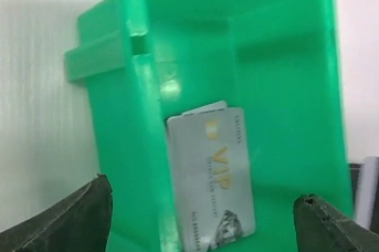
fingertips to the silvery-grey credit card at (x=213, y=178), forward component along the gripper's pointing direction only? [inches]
about 3 in

